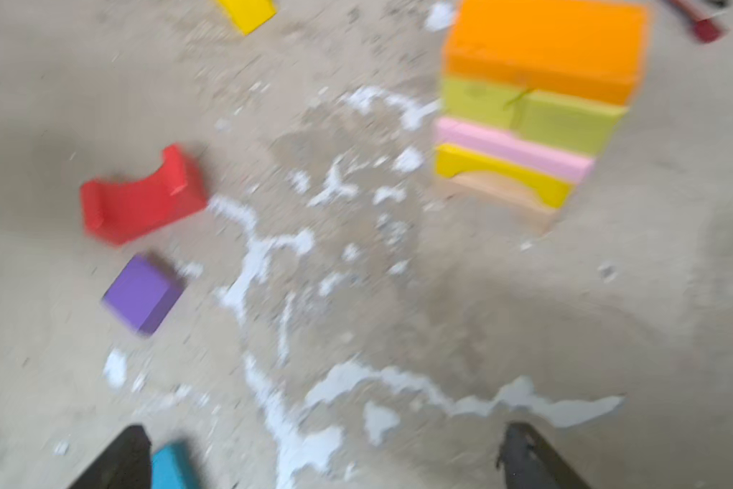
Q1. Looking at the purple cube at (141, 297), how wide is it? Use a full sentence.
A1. Side to side, the width of the purple cube at (141, 297) is about 33mm.

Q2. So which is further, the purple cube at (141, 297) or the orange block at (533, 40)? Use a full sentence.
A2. Depth comparison of the purple cube at (141, 297) and the orange block at (533, 40): the farther is the purple cube.

